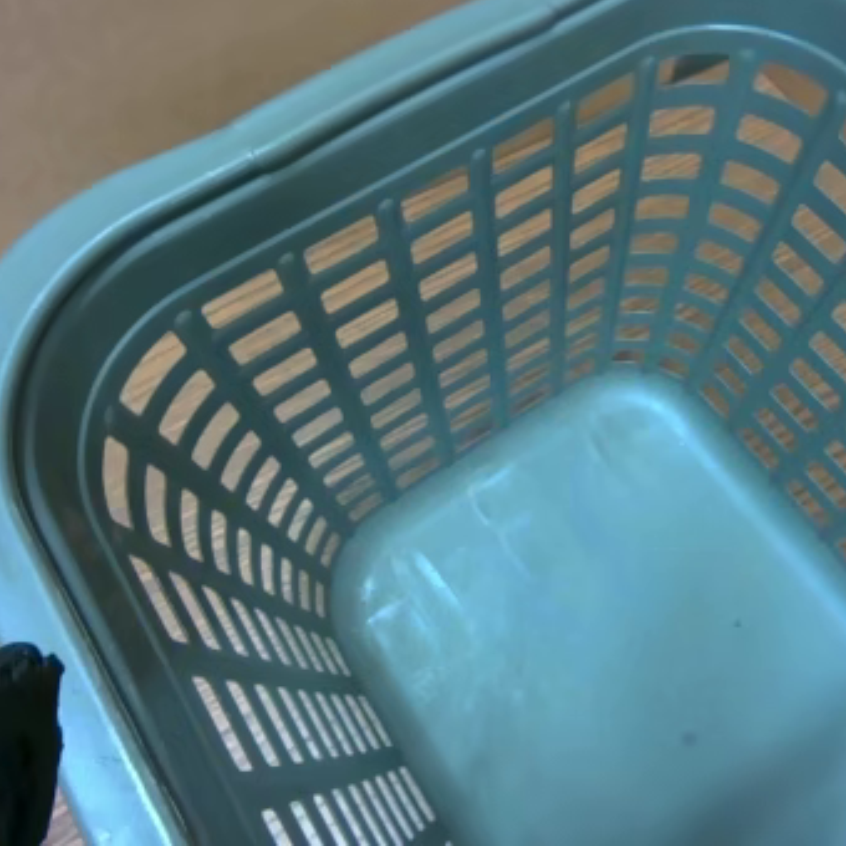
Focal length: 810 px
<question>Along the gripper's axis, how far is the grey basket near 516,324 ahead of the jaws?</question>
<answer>Close to 26.4 centimetres.</answer>
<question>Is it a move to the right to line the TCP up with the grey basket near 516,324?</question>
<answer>yes</answer>
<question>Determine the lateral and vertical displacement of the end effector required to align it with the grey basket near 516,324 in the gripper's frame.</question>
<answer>Shift 1.3 centimetres right and 4.8 centimetres down.</answer>
